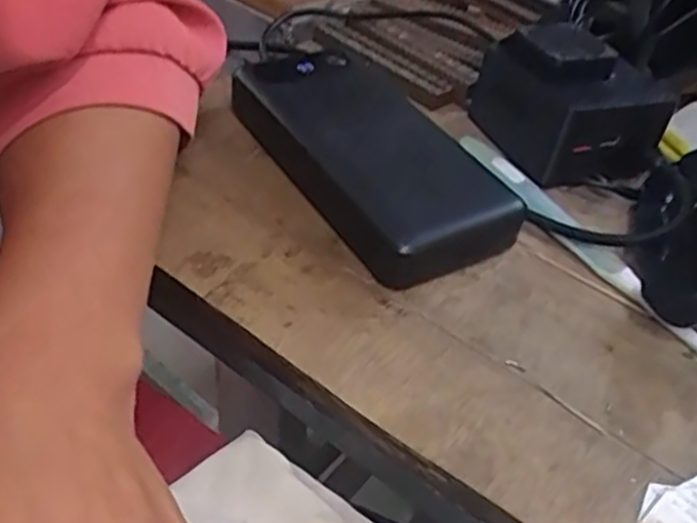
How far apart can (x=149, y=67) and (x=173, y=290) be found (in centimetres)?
8.8

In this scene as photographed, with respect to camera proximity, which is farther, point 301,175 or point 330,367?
point 301,175

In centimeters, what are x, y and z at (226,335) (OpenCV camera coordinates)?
(-4.8, 2.9, 28.6)

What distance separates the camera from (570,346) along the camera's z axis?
0.290m

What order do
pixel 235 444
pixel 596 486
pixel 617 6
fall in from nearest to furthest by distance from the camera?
pixel 596 486
pixel 235 444
pixel 617 6

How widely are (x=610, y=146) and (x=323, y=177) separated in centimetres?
14.8

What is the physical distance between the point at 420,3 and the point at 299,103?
193 millimetres

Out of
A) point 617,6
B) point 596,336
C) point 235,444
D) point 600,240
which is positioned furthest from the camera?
point 617,6

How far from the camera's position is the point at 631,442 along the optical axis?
260mm

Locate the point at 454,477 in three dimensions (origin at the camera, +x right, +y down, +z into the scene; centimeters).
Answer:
(3.5, 7.1, 24.1)

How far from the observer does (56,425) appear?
18.5 centimetres

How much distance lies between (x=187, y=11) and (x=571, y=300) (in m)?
0.203

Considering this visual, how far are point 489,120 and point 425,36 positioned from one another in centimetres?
7.9

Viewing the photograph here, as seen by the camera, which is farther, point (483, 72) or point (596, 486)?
point (483, 72)

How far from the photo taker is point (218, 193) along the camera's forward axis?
33.0 centimetres

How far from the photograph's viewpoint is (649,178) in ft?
1.198

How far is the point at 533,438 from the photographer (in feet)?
0.844

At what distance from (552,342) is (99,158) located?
0.184 m

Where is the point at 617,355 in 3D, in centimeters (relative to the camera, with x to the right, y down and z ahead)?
(10.6, 3.7, 29.1)

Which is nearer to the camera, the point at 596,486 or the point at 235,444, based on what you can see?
the point at 596,486

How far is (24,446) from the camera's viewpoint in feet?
0.580

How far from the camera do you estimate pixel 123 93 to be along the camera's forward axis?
26.9 cm

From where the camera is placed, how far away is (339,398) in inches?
10.18
